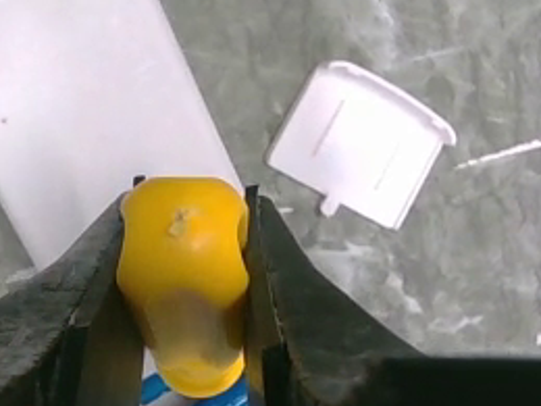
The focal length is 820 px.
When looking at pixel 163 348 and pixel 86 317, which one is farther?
pixel 163 348

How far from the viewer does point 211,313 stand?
12.6 cm

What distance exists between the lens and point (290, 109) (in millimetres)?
224

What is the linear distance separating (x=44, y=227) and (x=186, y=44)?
0.193ft

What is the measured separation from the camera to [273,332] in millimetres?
93

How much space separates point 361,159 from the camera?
0.771 feet

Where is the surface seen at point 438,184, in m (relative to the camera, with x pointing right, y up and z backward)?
(0.050, 0.006, -0.252)

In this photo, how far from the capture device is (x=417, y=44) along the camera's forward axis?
23.4cm

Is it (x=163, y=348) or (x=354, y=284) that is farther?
(x=354, y=284)

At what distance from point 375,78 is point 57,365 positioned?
16.3 centimetres

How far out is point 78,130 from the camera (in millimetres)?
196

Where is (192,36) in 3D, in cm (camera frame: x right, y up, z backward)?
(-2.0, 4.3, -20.7)

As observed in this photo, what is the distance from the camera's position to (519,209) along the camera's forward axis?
267 millimetres

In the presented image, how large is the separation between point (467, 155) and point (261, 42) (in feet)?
0.255

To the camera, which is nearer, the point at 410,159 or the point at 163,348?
the point at 163,348

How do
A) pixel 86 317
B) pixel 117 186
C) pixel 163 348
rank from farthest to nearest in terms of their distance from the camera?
1. pixel 117 186
2. pixel 163 348
3. pixel 86 317

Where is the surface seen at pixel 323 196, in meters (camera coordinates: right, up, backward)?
(0.015, 0.002, -0.236)

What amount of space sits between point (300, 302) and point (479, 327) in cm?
19.1

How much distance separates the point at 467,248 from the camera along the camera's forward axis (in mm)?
263

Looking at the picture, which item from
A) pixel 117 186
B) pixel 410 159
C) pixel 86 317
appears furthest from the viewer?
pixel 410 159

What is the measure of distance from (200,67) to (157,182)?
8.3 cm

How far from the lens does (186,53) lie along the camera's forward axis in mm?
208
